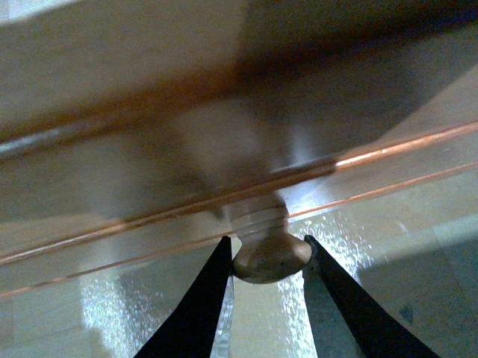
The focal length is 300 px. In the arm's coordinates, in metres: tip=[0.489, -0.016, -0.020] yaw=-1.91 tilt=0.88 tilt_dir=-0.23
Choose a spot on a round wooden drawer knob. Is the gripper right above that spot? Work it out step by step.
Round wooden drawer knob: pixel (270, 259)
Spot straight below the gripper: (264, 245)
Gap right in the picture ≈ 0.001 m
Gap up in the picture ≈ -0.007 m
Picture right, in the arm's axes = (cos(yaw), sin(yaw)) = (cos(-1.91), sin(-1.91)) = (-0.333, -0.943)
Picture up, in the arm's axes = (-sin(yaw), cos(yaw)) = (0.943, -0.333)
Move = gap right × picture right + gap up × picture up = 0.001 × (-0.333, -0.943) + (-0.007) × (0.943, -0.333) = (-0.007, 0.001) m
New position = tip + move = (0.489, -0.016) + (-0.007, 0.001) = (0.482, -0.015) m
Distance to move = √((-0.007)² + 0.001²) = 0.007 m
Lined up (within 0.02 m)? 0.007 < 0.02, so yes
